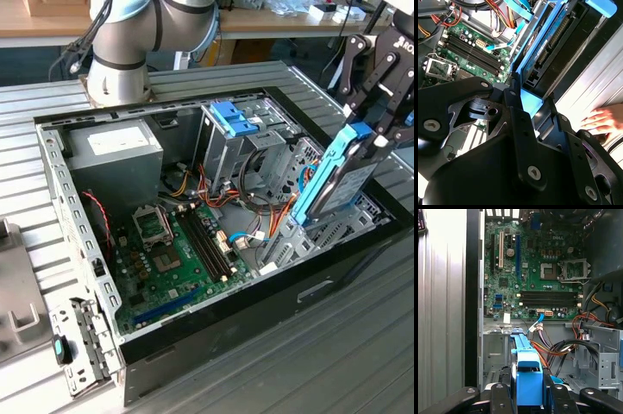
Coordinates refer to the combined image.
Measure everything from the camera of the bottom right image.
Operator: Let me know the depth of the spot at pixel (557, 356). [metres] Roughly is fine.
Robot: ~0.43 metres
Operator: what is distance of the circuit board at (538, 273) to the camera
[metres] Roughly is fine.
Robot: ~0.42 metres
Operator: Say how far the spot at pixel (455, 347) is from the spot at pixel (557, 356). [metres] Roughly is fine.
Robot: ~0.26 metres
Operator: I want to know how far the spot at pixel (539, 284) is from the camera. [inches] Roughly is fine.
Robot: ~17 inches
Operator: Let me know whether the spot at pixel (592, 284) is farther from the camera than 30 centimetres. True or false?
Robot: True
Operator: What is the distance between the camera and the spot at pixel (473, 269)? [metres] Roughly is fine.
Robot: ~0.25 metres
